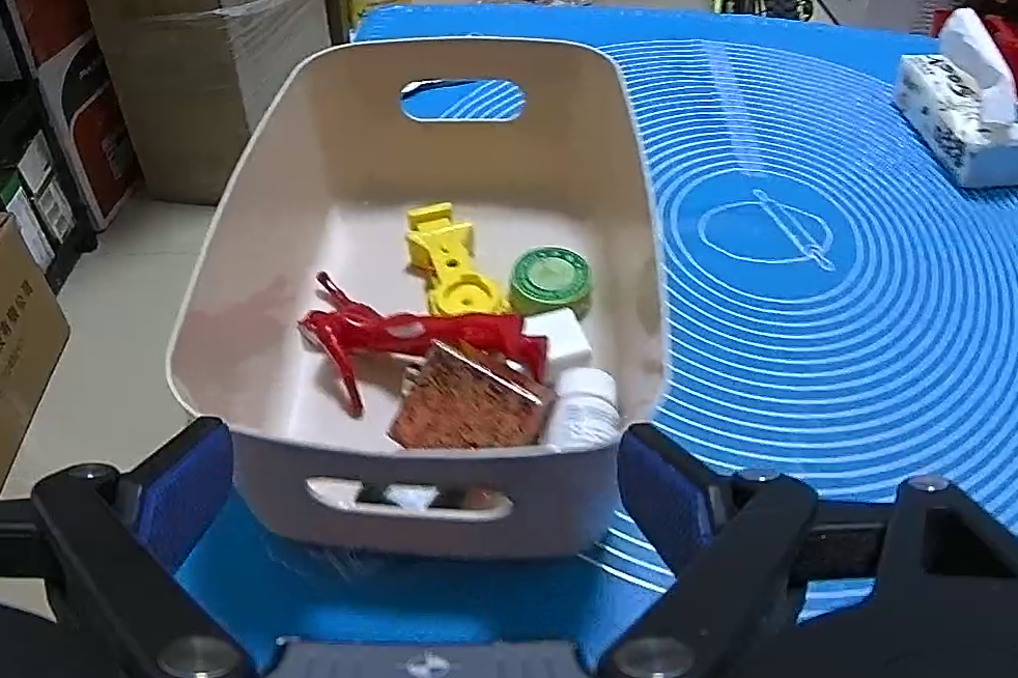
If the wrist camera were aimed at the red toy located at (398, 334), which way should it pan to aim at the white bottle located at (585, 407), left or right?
right

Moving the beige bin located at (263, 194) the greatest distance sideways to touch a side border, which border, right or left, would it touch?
right

